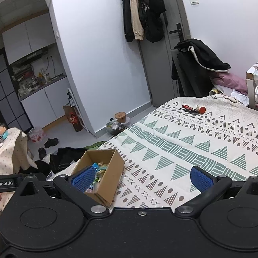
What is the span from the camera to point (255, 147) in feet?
1.385

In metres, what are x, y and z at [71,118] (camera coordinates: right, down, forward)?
(-0.802, -0.154, 1.977)

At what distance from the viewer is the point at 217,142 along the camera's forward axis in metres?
0.529

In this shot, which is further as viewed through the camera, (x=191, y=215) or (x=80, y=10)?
(x=80, y=10)

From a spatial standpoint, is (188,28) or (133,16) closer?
(188,28)

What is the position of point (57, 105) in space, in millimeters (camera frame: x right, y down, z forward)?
(-1337, -433, 2527)

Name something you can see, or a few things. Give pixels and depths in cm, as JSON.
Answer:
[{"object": "black coat", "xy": [203, 55], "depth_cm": 84.1}]

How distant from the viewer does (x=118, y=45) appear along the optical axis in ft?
5.134

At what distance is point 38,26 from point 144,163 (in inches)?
116.41

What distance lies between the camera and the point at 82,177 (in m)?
0.111

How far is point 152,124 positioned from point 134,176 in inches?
13.75

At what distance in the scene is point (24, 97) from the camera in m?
2.111

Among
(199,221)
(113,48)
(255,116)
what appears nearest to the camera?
(199,221)

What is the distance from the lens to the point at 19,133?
2.273ft

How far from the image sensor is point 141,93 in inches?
77.96

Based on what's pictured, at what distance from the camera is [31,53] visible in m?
2.010

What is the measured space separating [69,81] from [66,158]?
2.929 feet

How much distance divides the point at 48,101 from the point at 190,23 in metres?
2.492
